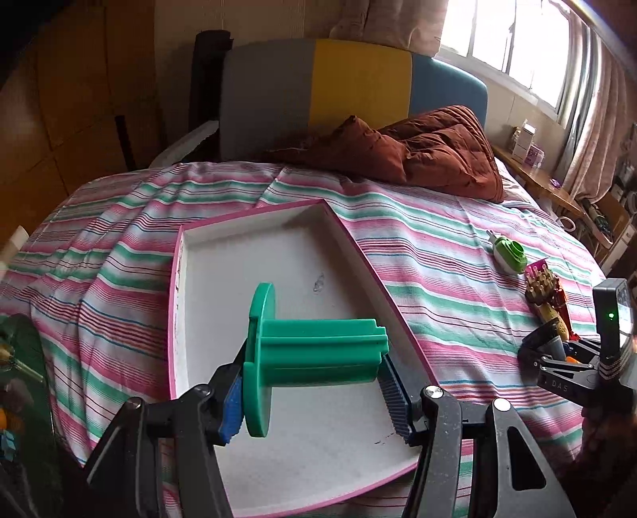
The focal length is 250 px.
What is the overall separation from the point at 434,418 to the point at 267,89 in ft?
3.346

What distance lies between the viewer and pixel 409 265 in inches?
10.28

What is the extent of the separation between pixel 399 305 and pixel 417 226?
6.17 inches

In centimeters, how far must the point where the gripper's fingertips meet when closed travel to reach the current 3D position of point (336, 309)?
9.8

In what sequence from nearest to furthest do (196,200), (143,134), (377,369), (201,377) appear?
1. (377,369)
2. (201,377)
3. (196,200)
4. (143,134)

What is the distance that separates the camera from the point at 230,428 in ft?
0.212

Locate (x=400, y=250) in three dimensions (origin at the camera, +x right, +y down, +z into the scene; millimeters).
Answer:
(100, -34, 278)

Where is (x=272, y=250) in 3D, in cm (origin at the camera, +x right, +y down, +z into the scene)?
(-4.9, -3.1, 27.3)

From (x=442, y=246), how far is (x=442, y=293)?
90mm

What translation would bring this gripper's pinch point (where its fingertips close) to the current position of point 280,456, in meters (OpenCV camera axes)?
(-0.025, 0.092, 0.010)

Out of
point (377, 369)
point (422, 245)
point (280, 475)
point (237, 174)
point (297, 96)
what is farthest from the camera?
point (297, 96)

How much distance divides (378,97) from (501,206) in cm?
59.8

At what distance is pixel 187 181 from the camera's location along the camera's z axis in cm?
37.7

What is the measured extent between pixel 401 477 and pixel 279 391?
11.9 cm

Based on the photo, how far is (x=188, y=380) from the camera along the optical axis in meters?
0.171

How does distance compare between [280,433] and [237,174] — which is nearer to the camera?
[280,433]

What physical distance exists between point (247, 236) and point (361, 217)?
160 mm

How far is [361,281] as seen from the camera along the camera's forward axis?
0.241m

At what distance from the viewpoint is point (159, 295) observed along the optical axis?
230mm

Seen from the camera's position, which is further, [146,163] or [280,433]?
[146,163]

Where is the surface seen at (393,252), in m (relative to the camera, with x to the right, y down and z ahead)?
(0.091, -0.031, 0.278)

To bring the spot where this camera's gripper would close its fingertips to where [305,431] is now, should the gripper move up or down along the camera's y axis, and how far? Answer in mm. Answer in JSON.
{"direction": "down", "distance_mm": 77}

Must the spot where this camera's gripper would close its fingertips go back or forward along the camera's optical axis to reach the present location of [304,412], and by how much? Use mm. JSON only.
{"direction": "forward", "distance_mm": 34}

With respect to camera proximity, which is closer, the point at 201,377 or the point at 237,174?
the point at 201,377

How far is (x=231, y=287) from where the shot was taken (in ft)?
0.775

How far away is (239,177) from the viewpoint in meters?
0.392

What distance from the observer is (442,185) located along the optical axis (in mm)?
401
